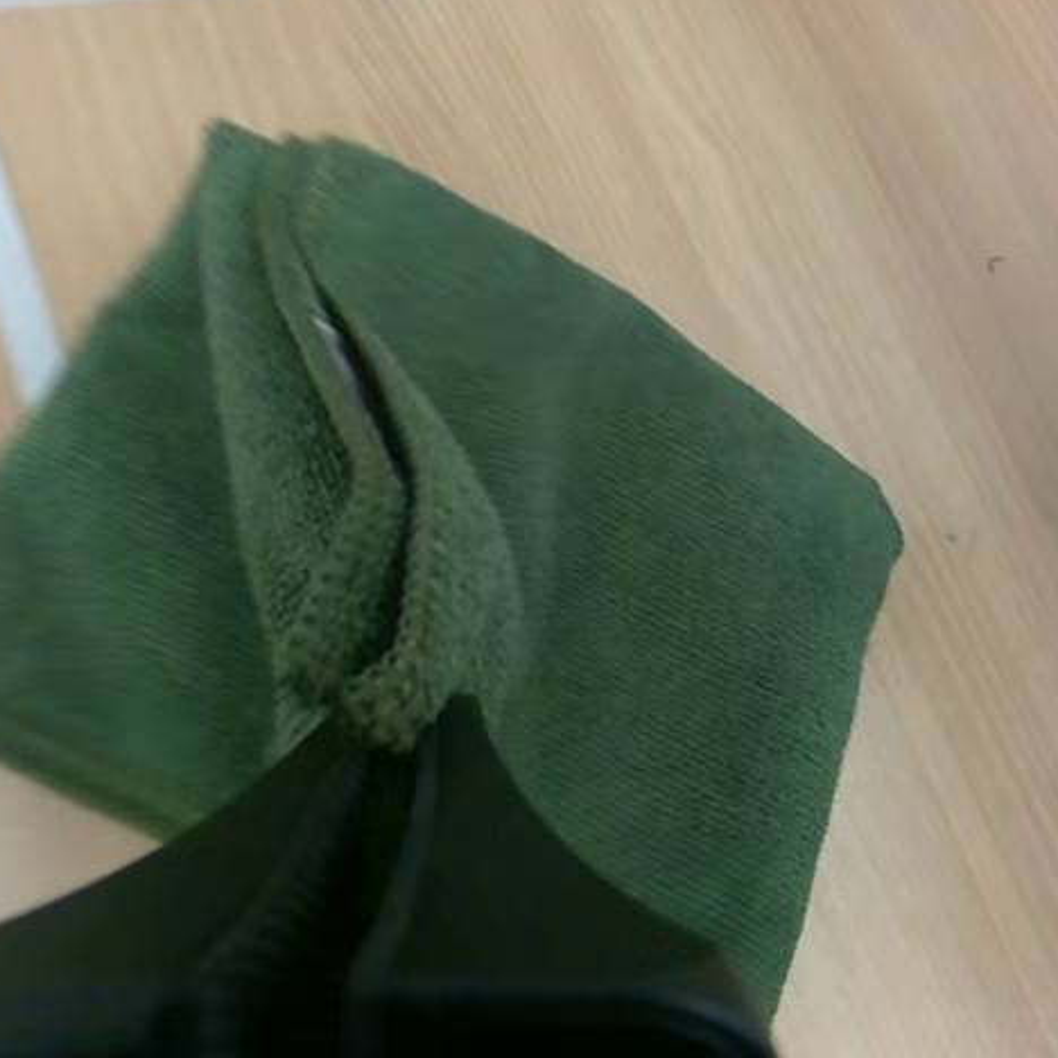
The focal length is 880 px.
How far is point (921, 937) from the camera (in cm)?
23.9
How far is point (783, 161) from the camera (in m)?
0.29
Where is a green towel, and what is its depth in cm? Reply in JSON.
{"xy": [380, 561], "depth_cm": 12.6}
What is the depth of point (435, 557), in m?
0.13
